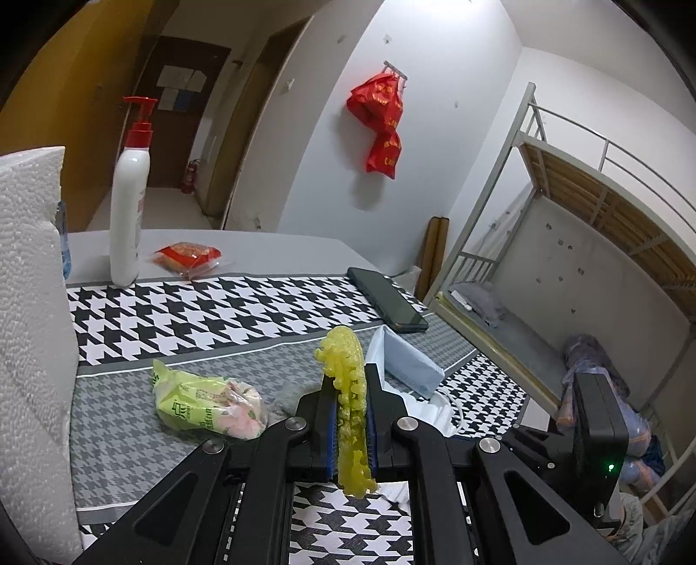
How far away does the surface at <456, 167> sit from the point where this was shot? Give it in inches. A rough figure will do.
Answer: Roughly 77 in from the viewpoint.
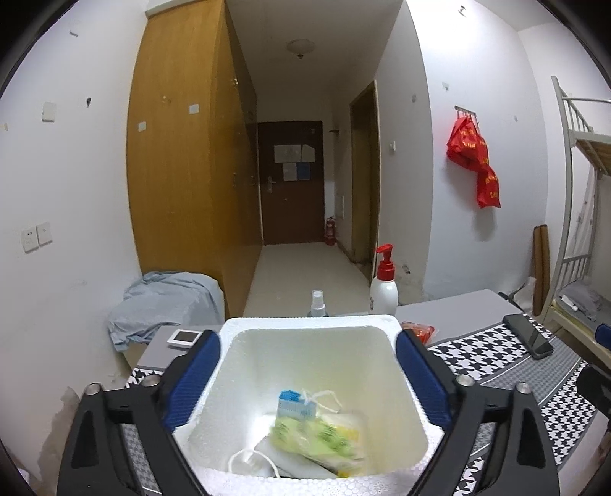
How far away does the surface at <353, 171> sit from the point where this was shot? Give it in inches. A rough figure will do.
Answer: Roughly 103 in from the viewpoint.
